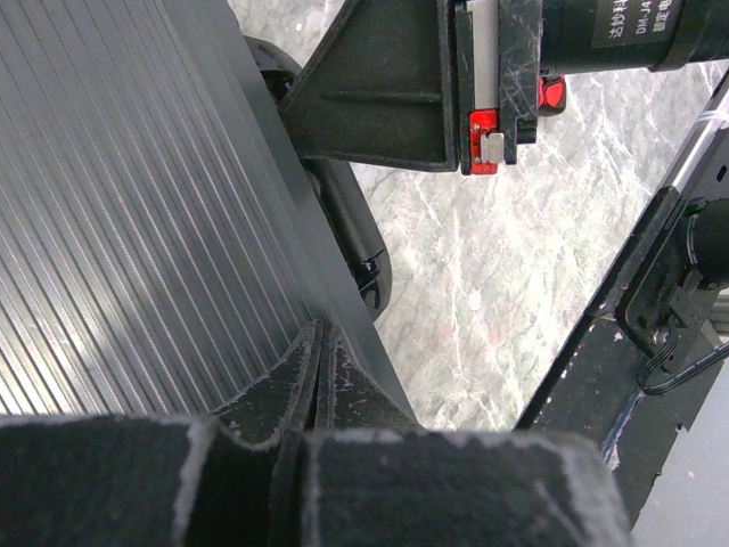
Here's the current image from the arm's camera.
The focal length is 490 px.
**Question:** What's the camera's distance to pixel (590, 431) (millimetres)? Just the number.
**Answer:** 330

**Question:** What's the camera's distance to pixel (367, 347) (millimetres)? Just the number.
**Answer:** 161

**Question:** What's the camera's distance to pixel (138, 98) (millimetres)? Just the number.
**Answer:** 133

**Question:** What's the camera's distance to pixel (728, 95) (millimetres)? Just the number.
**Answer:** 407

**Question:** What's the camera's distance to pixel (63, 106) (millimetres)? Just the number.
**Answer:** 125

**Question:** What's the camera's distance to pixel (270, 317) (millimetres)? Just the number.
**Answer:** 146

